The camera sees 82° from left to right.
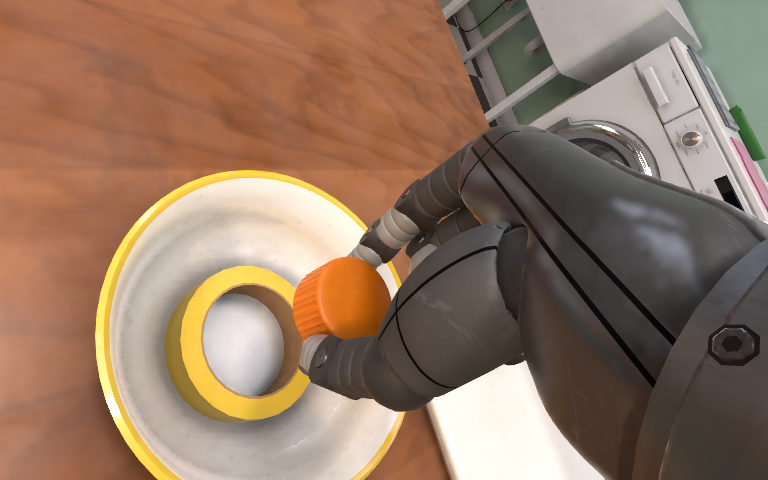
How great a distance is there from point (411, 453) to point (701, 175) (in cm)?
137.6

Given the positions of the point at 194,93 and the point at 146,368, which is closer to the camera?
the point at 146,368

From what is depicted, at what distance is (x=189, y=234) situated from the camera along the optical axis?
20.7 cm

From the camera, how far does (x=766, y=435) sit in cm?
3.3

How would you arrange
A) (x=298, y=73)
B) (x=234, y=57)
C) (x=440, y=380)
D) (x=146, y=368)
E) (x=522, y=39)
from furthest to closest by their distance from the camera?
(x=522, y=39) → (x=298, y=73) → (x=234, y=57) → (x=146, y=368) → (x=440, y=380)

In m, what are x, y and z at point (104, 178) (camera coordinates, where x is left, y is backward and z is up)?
(0.136, -0.216, 0.030)

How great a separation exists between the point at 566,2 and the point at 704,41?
683 mm

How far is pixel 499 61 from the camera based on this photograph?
7.587ft

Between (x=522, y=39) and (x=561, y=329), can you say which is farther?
(x=522, y=39)

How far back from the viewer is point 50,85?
0.215 meters

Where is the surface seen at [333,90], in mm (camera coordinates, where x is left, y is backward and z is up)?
(40, -352, 119)

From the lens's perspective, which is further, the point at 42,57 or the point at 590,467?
the point at 590,467

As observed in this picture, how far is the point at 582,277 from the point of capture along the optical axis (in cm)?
6.1

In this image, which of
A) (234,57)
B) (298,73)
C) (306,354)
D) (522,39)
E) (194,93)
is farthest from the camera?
(522,39)

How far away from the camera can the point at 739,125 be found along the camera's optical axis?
1506 millimetres

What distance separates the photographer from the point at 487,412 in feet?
1.051

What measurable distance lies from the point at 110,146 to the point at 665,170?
149.6 centimetres

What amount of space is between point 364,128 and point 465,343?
30.3 cm

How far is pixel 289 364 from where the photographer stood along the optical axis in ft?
0.749

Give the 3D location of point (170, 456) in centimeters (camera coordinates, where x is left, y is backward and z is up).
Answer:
(8.0, -16.7, -8.1)

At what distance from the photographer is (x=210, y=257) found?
8.71 inches

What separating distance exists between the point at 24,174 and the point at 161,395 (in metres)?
0.114

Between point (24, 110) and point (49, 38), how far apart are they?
0.046 metres
